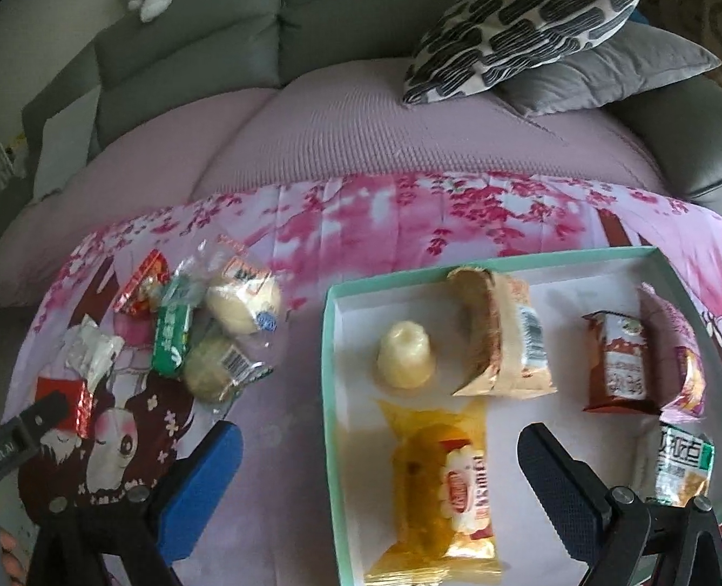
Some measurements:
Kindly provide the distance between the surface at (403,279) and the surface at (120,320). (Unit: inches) 11.5 inches
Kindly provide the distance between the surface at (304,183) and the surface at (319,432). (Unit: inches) 10.9 inches
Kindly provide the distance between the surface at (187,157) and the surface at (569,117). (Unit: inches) 26.3 inches
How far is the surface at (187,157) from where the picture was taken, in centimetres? 55.0 centimetres
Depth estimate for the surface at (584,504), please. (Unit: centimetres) 5.4 centimetres
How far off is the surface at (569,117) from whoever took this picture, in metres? 0.376 metres
